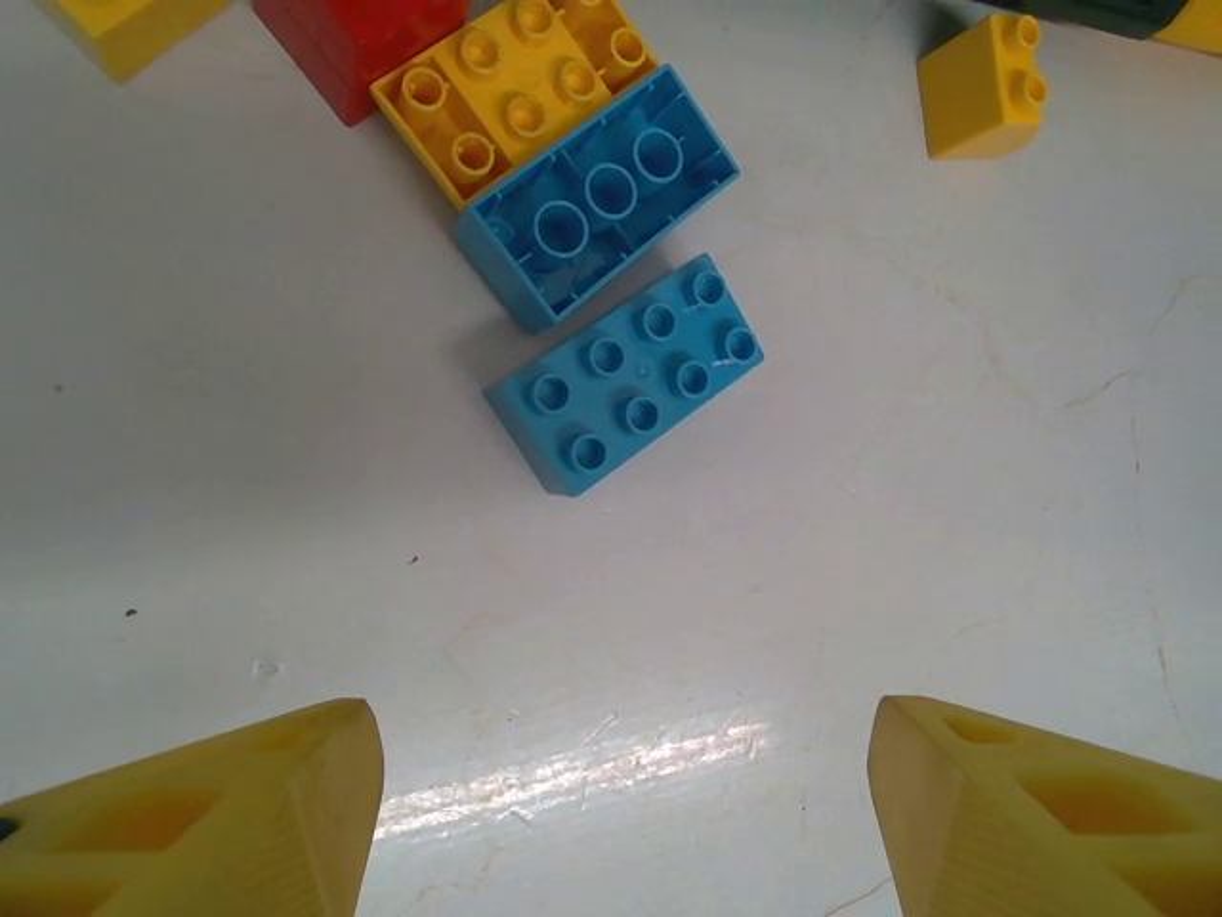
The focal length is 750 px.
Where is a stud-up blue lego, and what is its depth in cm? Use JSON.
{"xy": [627, 373], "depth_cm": 17.9}
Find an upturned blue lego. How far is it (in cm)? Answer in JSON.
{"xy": [598, 195], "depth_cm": 17.7}
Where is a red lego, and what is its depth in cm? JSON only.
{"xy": [365, 48], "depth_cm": 14.4}
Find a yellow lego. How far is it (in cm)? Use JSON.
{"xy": [506, 86], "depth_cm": 16.8}
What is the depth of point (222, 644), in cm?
16.3
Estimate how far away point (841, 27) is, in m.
0.23
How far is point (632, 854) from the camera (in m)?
0.20
